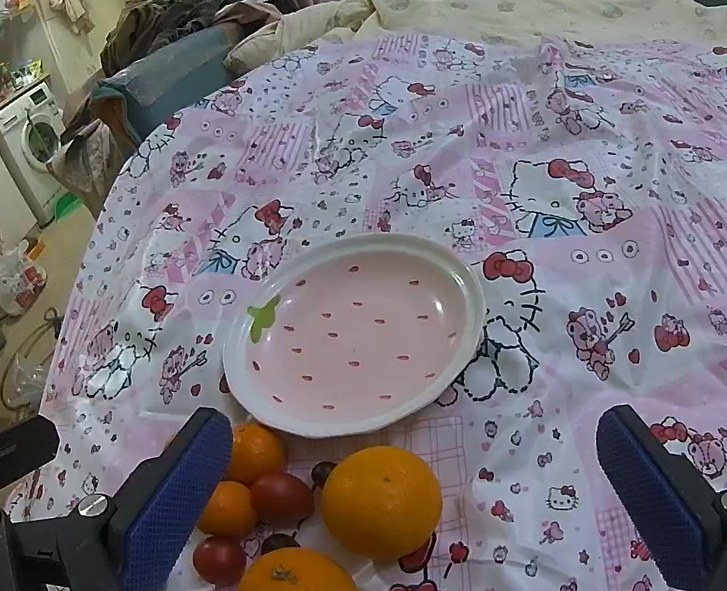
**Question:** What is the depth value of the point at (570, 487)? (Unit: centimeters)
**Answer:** 20.5 cm

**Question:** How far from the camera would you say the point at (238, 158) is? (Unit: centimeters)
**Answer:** 58.1 cm

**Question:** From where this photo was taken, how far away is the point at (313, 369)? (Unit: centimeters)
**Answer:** 33.1 cm

